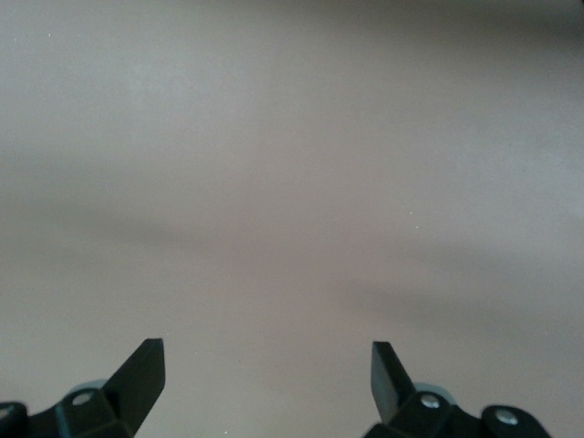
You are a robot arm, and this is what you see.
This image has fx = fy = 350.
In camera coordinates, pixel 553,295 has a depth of fifty-two centimetres.
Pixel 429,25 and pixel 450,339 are forty-six centimetres apart.
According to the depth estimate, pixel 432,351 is fifty-five centimetres from the camera.
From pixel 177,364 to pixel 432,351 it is forty-two centimetres.
